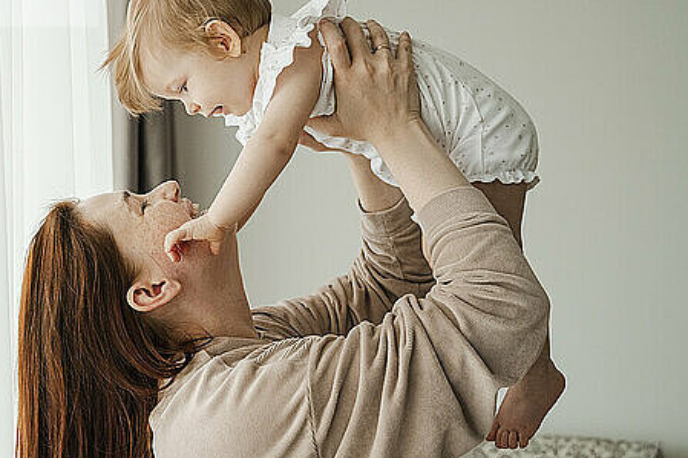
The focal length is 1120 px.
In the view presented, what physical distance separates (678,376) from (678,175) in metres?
0.61

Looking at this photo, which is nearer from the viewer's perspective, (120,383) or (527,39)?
(120,383)

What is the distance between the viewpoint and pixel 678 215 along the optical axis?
3.39 metres

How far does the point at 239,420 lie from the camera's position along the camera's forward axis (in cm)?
115

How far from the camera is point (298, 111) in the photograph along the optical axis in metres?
1.34

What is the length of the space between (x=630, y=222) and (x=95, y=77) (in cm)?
175

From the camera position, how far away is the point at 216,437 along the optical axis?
1.16 m

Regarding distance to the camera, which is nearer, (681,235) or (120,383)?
(120,383)

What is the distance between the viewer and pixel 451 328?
3.68ft

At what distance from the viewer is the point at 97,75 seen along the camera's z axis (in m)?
2.36

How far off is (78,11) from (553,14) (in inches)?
64.0

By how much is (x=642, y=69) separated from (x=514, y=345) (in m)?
2.45

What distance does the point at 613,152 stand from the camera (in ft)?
11.1

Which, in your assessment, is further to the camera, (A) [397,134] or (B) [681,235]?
(B) [681,235]

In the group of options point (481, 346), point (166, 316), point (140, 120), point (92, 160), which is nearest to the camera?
point (481, 346)

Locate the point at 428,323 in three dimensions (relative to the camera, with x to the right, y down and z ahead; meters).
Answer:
(0.09, 0.10, 1.13)

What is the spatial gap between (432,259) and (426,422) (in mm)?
174

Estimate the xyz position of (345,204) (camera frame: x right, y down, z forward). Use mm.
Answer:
(4, -73, 3348)

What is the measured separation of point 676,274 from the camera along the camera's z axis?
3.40 meters

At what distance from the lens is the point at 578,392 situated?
133 inches

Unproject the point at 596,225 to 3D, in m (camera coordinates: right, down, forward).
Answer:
(0.76, -0.01, 3.38)

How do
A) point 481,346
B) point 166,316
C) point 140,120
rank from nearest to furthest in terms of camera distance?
point 481,346 → point 166,316 → point 140,120

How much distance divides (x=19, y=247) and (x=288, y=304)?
495mm
